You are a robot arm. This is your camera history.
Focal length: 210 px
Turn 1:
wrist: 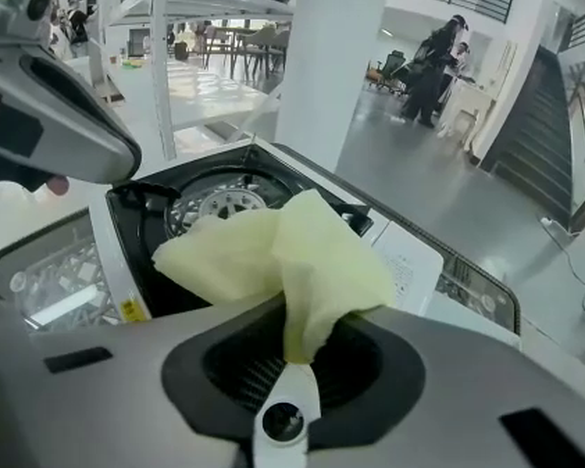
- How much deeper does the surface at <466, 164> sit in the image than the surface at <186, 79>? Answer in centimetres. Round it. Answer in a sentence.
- The surface at <466, 164> is 88 cm farther back.
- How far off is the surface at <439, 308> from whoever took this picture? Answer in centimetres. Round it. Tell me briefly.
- Roughly 21 cm from the viewpoint.
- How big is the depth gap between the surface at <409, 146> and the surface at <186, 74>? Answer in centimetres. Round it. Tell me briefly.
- About 91 cm further away.
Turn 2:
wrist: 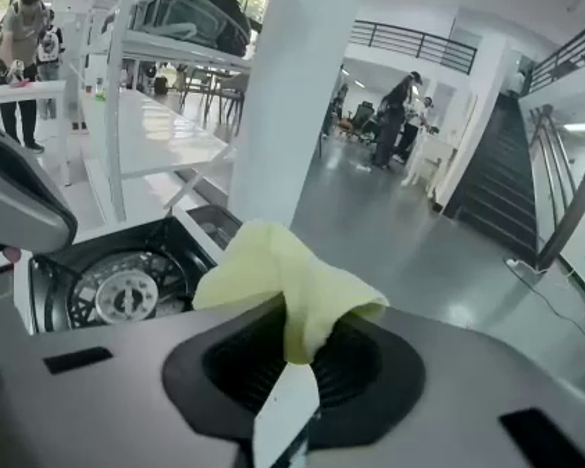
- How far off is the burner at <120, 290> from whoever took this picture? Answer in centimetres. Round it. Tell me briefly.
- Roughly 20 cm.
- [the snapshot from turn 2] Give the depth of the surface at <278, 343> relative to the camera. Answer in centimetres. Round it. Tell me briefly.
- 10 cm or so.
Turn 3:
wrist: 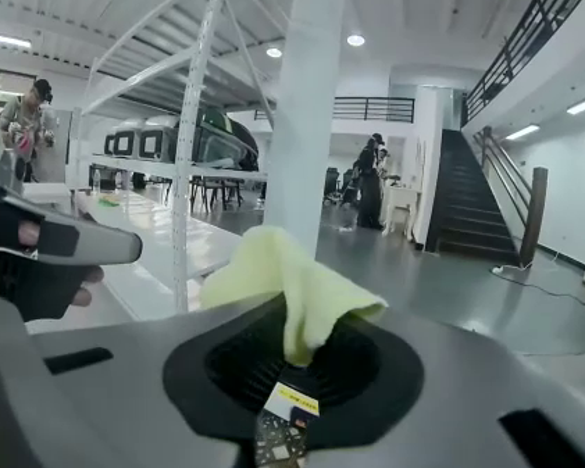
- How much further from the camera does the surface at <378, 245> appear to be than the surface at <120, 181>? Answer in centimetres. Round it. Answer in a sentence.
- The surface at <378, 245> is farther by 87 cm.
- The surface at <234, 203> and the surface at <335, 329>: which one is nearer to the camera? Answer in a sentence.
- The closer one is the surface at <335, 329>.
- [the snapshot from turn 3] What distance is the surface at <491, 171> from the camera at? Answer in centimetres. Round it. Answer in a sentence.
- That's 292 cm.
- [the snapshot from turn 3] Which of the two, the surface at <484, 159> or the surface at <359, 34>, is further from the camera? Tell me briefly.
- The surface at <359, 34>.
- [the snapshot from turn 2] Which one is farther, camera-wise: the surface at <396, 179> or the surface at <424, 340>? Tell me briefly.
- Probably the surface at <396, 179>.
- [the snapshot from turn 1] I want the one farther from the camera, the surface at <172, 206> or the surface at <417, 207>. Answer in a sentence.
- That's the surface at <417, 207>.
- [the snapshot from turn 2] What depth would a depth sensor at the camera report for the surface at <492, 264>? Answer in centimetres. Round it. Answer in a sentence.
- It's about 153 cm away.
